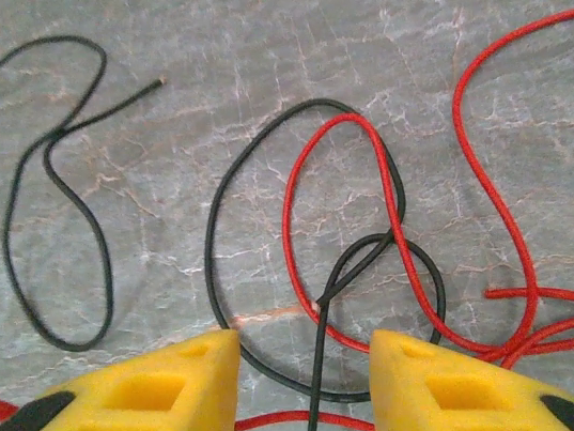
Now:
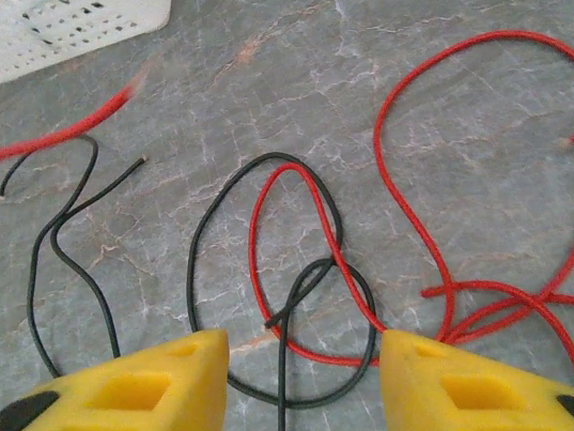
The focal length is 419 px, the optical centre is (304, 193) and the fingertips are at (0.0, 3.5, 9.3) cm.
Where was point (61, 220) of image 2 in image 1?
[55, 138]
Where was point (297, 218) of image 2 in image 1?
[344, 180]
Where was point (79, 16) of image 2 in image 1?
out of view
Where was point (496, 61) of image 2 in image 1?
out of view
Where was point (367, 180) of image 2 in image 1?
[434, 149]
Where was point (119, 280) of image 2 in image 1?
[116, 217]
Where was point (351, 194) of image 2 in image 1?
[412, 162]
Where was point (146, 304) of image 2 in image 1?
[148, 250]
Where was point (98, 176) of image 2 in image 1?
[102, 93]
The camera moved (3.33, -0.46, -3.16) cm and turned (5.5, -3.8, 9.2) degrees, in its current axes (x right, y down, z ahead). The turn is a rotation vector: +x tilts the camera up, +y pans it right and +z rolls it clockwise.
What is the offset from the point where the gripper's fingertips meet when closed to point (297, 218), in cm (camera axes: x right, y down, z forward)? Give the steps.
In image 1: (344, 180)
Lens distortion: small
Corrected for the turn = (344, 180) rotated by (-5.5, 3.8, -9.2) degrees = (373, 212)
Disparity in x = 373 - 297 = 76 px
Pixels from centre = 373 - 304 = 69 px
Depth = (focal length * move right - pixels from centre * move ahead) / disparity = (419 * 3.33 - 69 * (-3.16)) / 76 = (1395.27 - (-218.04)) / 76 = 1613.31 / 76 = 21.2 cm
Right of the camera = (x - centre x) * depth / focal length = (297 - 304) * 21.2 / 419 = -0.4 cm
Down from the camera = (y - centre y) * depth / focal length = (218 - 193) * 21.2 / 419 = 1.3 cm
From the fingertips = (right, down, depth) - fingertips = (-0.4, 1.3, 21.2) - (0.0, 3.5, 9.3) = (-0.4, -2.2, 11.9) cm
Is that point where the fingertips would close? no
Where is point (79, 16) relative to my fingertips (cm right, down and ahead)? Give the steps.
In image 1: out of view, so can't triangulate
Estimated depth ≈ 25.9 cm
Right of the camera ≈ -14.1 cm
Down from the camera ≈ -11.1 cm
From the fingertips = (right, down, depth) - fingertips = (-14.1, -11.1, 25.9) - (0.0, 3.5, 9.3) = (-14.1, -14.6, 16.6) cm
Is that point where the fingertips would close? no
